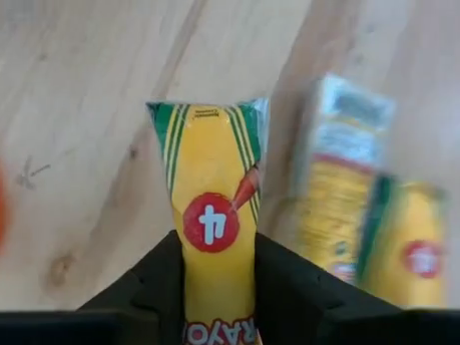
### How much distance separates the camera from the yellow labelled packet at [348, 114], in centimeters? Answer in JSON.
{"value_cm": 12.4}

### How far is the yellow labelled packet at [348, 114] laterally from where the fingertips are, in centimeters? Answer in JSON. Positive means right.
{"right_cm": 5.2}

